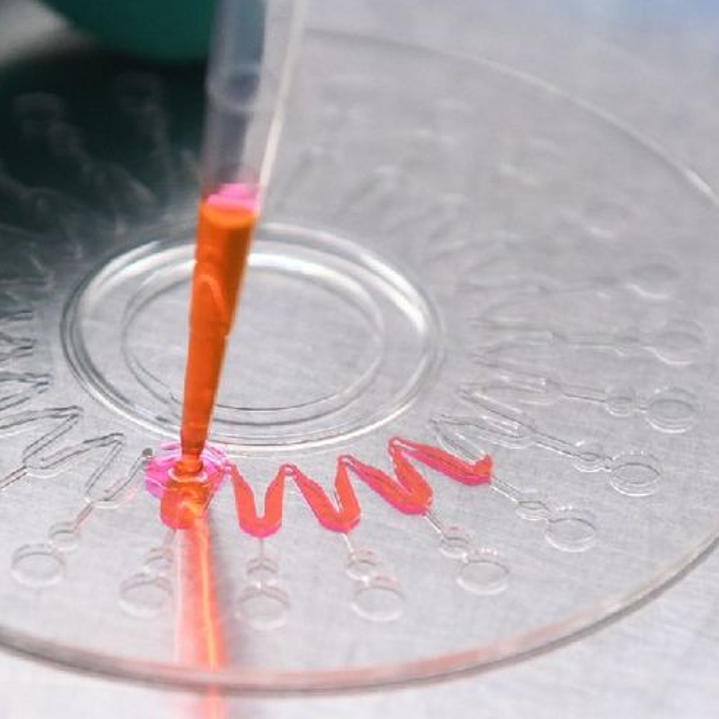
[request] What's the as-the-crow-flies distance from the clear plastic disk located at <360, 371> to the orange liquid in pipette tip located at <214, 313>?
[reply] 0.019 m
[request] need distance pixel <105, 395> to the pink liquid sample located at <312, 491>
[reply] 0.019 m
[request] How far is it from pixel <138, 69> over to pixel <601, 427>?
[reply] 0.063 m
[request] Taking 0.5 m as the threshold, is pixel <601, 427> beyond it from the camera? True or false?
[reply] false
[request] Estimate the camera's range to the orange liquid in pipette tip.
[reply] 0.219 m
